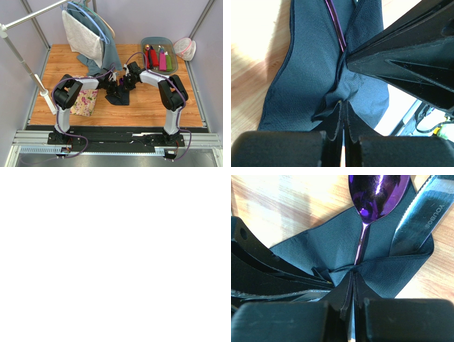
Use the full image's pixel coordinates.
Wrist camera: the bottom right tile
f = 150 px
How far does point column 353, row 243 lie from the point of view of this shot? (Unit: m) Estimated at 0.13 meters.
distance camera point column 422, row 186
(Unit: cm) Maybe 9 centimeters.
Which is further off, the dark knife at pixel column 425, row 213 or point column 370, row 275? Point column 370, row 275, by depth.
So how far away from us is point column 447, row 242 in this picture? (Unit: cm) 10 centimeters from the camera.
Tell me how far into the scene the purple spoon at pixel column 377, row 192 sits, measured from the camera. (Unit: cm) Around 10 centimeters.
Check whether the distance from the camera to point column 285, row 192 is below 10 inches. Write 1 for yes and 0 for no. 1
